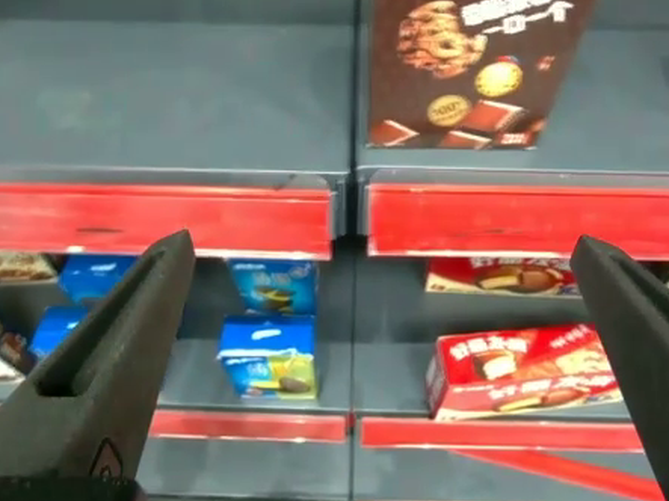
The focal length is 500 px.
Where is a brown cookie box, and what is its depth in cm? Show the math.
Position in the image: (476, 68)
Edges: (370, 70), (565, 70)
Size in pixels = 565 - 370 = 195 px
Physical size ≈ 8.9 cm
Depth = focal length * physical size / size in pixels = 500 * 8.9 / 195 = 22.8 cm
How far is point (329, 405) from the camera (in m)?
0.609
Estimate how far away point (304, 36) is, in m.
0.353
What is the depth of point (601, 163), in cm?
26.2
